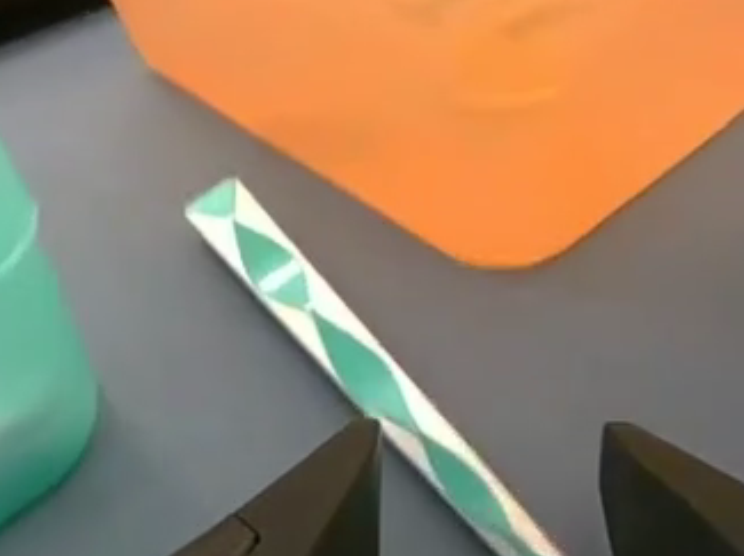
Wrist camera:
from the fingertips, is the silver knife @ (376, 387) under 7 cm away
yes
